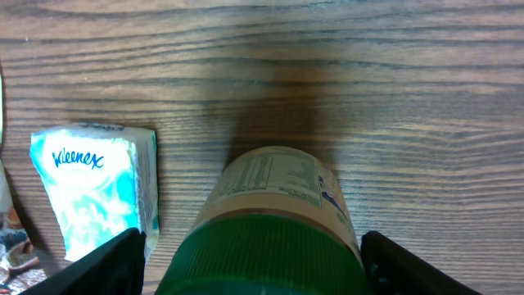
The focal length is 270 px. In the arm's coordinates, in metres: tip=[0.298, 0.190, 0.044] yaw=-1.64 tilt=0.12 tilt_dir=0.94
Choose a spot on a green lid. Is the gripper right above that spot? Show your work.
Green lid: at (250, 254)
Going straight down, the gripper lands at: (269, 177)
Gap right in the image ≈ 0.001 m
Gap up in the image ≈ 0.019 m (measured in the arm's xy plane; from this camera angle, the point appears below the landing spot)
Image right, in the arm's axes = (cos(yaw), sin(yaw)) = (cos(-1.64), sin(-1.64)) = (-0.069, -0.998)
Image up, in the arm's axes = (-sin(yaw), cos(yaw)) = (0.998, -0.069)
Move = gap right * image right + gap up * image up = 0.001 * (-0.069, -0.998) + 0.019 * (0.998, -0.069) = (0.019, -0.002) m
Goal = tip + move = (0.298, 0.190) + (0.019, -0.002) = (0.317, 0.188) m
Distance to move = sqrt(0.019^2 + (-0.002)^2) = 0.019 m
Lined up (within 0.02 m)? 0.019 < 0.02, so yes
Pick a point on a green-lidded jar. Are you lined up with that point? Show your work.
Green-lidded jar: at (270, 242)
Going straight down, the gripper lands at: (269, 177)
Gap right in the image ≈ 0.005 m
Gap up in the image ≈ 0.019 m (measured in the arm's xy plane; from this camera angle, the point appears below the landing spot)
Image right, in the arm's axes = (cos(yaw), sin(yaw)) = (cos(-1.64), sin(-1.64)) = (-0.069, -0.998)
Image up, in the arm's axes = (-sin(yaw), cos(yaw)) = (0.998, -0.069)
Move = gap right * image right + gap up * image up = 0.005 * (-0.069, -0.998) + 0.019 * (0.998, -0.069) = (0.019, -0.006) m
Goal = tip + move = (0.298, 0.190) + (0.019, -0.006) = (0.317, 0.184) m
Distance to move = sqrt(0.019^2 + (-0.006)^2) = 0.01992 m
Lined up (within 0.02 m)? 0.01992 < 0.02, so yes
